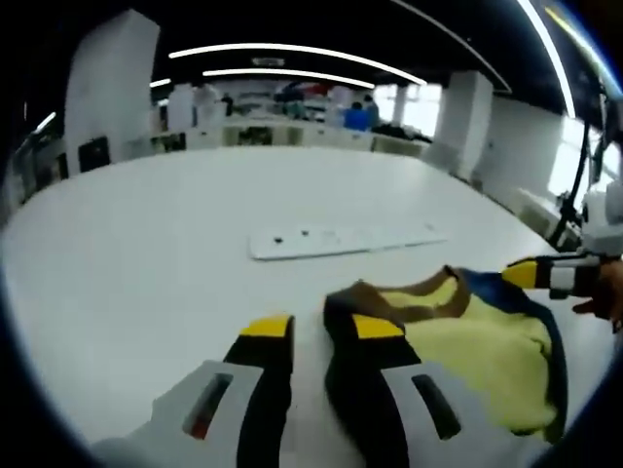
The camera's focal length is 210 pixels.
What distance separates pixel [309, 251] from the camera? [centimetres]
21.4

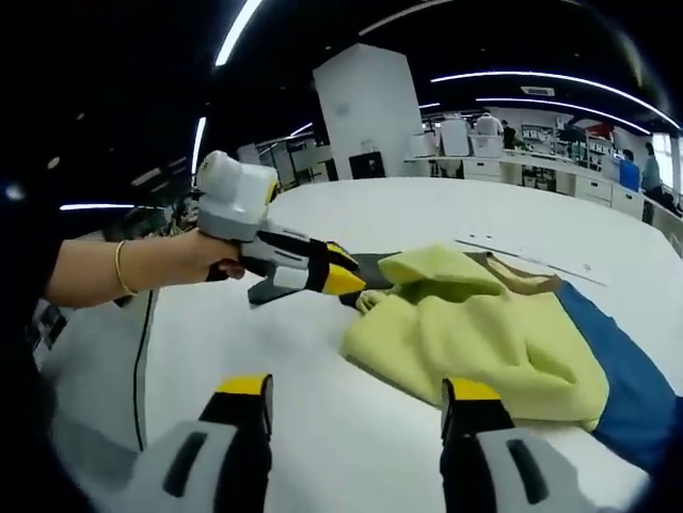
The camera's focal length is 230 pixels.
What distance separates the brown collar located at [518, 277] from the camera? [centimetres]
24.6

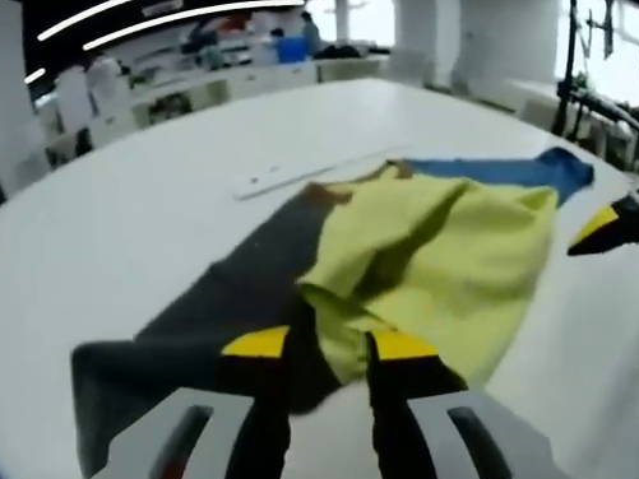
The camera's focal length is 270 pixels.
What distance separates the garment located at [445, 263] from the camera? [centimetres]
16.8

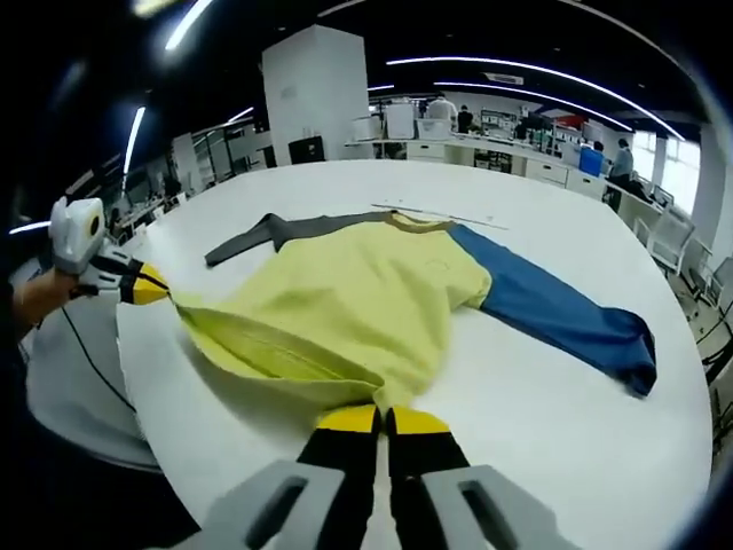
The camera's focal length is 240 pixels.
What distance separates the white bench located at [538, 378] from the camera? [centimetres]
17.0

